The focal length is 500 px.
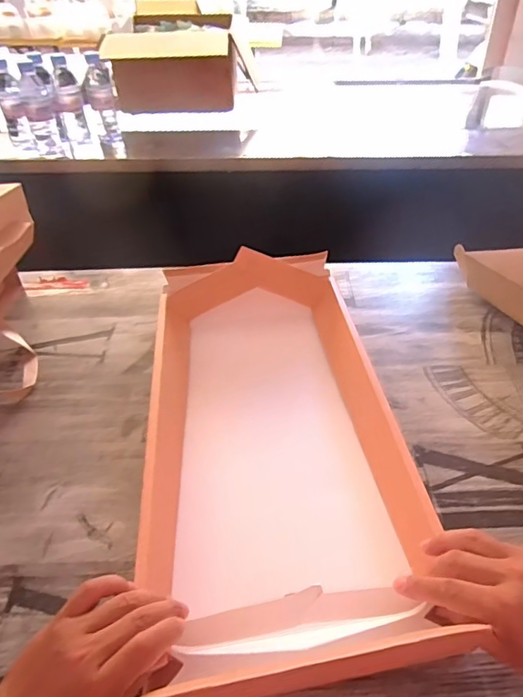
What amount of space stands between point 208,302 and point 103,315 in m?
0.199

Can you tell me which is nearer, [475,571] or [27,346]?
[475,571]

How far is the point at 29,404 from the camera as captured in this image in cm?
68.3

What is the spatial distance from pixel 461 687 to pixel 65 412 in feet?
1.764

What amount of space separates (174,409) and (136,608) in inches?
10.69

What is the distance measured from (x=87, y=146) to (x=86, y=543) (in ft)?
3.355

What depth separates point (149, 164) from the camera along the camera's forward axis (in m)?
1.317

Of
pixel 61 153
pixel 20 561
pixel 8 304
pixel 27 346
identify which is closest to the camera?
pixel 20 561

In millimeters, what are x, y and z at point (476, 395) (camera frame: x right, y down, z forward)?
(291, 64, 651)

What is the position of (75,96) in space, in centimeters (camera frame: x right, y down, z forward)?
(-42.4, -57.7, 118.1)

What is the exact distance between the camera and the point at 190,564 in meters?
0.493

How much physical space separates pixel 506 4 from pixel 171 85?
1569 millimetres

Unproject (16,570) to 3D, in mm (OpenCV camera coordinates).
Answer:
(-240, 219, 503)

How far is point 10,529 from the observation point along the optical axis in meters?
0.540

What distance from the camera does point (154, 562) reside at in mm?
459

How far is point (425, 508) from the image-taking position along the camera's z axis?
470 mm

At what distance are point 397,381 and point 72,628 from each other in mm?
484

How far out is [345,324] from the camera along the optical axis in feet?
2.245

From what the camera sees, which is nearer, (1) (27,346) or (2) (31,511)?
(2) (31,511)

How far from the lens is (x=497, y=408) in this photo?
0.638m

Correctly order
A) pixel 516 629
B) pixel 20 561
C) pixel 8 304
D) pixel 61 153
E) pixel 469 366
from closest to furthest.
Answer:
pixel 516 629
pixel 20 561
pixel 469 366
pixel 8 304
pixel 61 153

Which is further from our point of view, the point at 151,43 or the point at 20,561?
the point at 151,43

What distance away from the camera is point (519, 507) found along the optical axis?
532 mm
